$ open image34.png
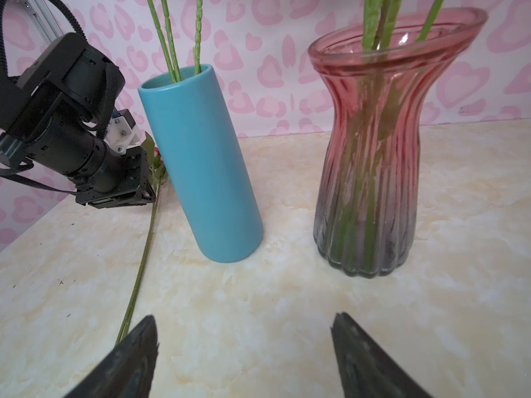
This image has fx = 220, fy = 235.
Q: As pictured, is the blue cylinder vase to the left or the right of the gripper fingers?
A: left
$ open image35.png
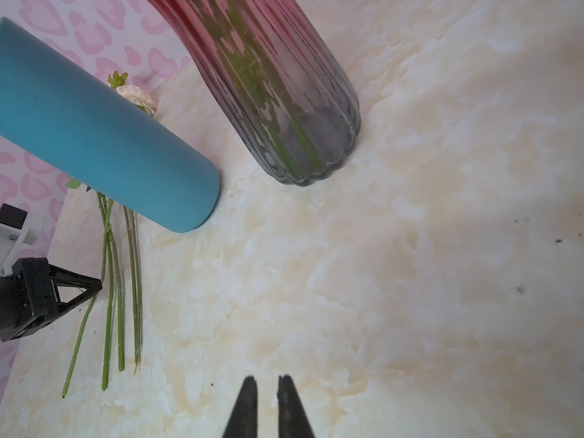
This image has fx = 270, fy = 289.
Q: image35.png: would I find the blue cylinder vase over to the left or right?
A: left
